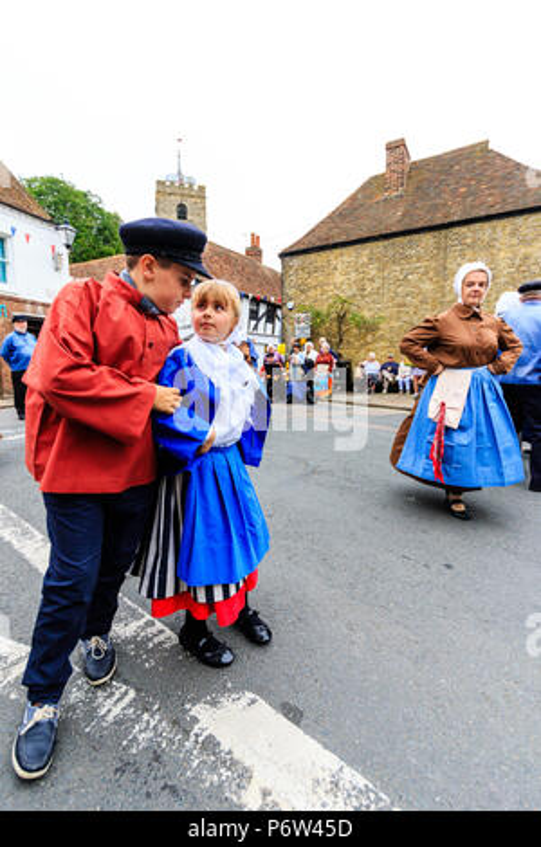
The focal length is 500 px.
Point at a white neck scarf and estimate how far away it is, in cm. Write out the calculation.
Position in the image: (226, 384)
Edge pixels: (217, 343), (238, 438)
Size in the image = sqrt((238 - 217)^2 + (438 - 343)^2) = 97 px
Actual size: about 30.9 cm
Distance from the camera = focal length * actual size / size in the image = 500 * 30.9 / 97 = 159.3 cm
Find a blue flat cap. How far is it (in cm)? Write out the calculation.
Position in the image: (166, 242)
Edge pixels: (119, 229), (202, 251)
Size in the image = sqrt((202 - 119)^2 + (251 - 229)^2) = 86 px
Actual size: about 23.3 cm
Distance from the camera = focal length * actual size / size in the image = 500 * 23.3 / 86 = 135.5 cm
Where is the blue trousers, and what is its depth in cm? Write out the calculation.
Position in the image: (82, 577)
Edge pixels: (35, 701), (114, 494)
Size in the image = sqrt((114 - 35)^2 + (701 - 494)^2) = 222 px
Actual size: about 59.3 cm
Distance from the camera = focal length * actual size / size in the image = 500 * 59.3 / 222 = 133.6 cm
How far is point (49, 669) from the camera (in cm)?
133.3
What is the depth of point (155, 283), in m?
1.396
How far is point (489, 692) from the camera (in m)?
1.539
